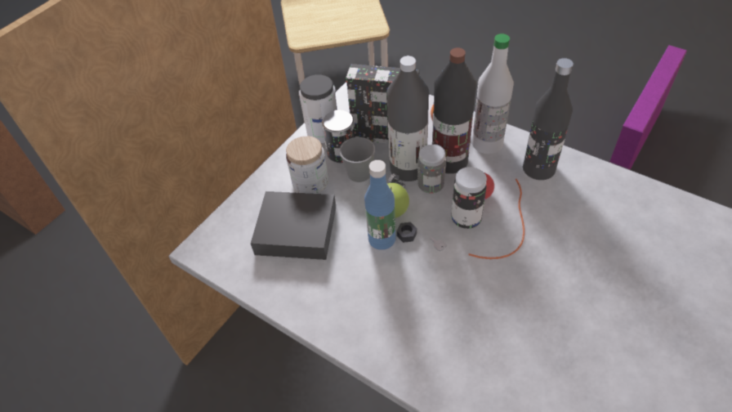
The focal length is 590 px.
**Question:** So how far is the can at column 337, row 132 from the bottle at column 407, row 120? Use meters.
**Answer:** 0.19m.

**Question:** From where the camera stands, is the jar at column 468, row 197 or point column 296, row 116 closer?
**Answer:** The jar at column 468, row 197.

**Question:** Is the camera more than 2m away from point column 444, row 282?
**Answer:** No.

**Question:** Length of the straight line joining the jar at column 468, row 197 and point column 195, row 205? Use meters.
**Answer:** 0.94m.

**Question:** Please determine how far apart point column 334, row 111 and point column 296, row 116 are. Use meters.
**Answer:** 1.57m.

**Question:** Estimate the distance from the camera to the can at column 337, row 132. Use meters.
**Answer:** 1.35m.

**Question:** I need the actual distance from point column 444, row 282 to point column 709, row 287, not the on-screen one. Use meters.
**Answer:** 0.52m.

